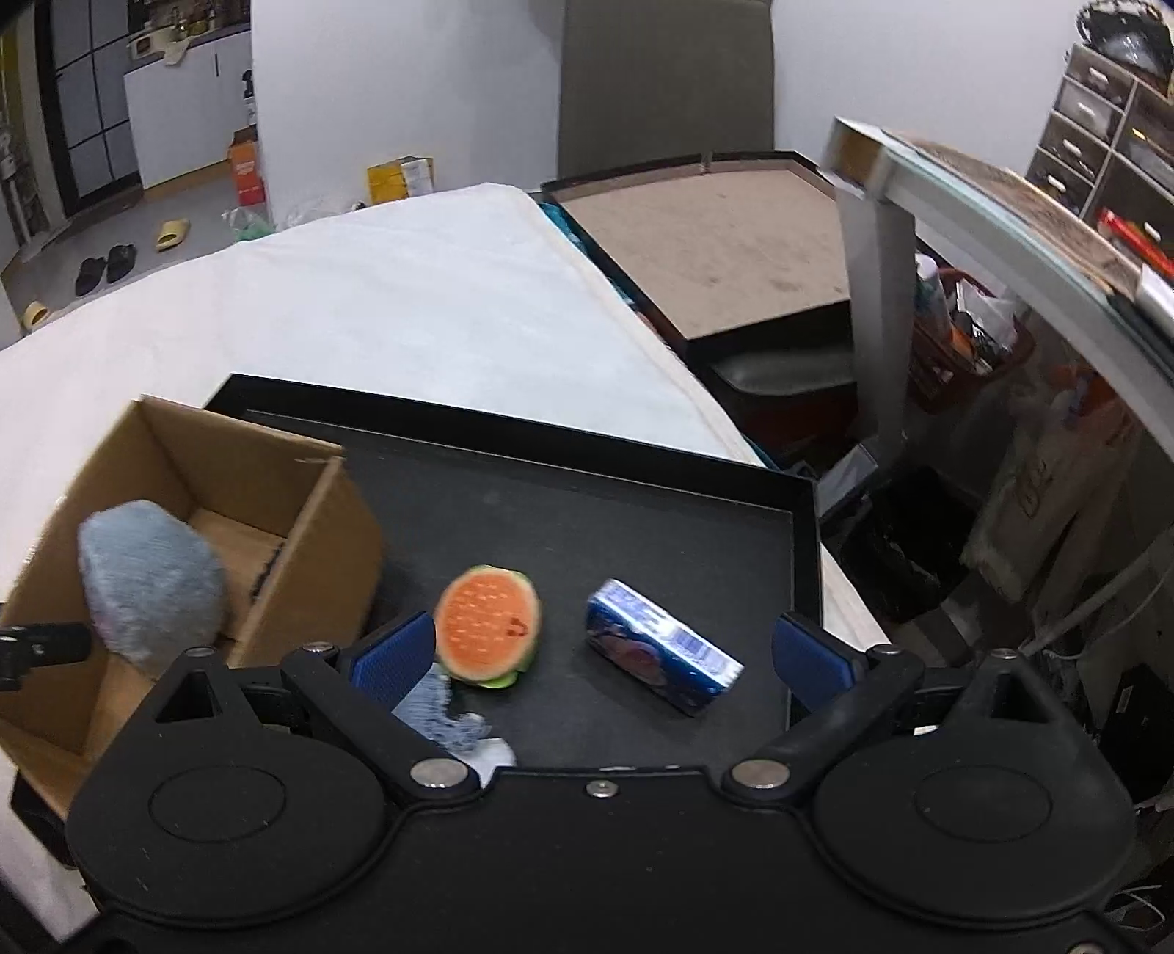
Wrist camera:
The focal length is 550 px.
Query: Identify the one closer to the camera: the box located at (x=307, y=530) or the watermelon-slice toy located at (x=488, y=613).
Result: The nearer one is the box.
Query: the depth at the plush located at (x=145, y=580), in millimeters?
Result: Roughly 174 millimeters from the viewpoint.
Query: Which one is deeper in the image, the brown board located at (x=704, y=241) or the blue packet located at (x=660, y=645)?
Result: The brown board.
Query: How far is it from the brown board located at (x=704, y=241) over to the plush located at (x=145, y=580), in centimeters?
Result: 60.4 centimeters or so.
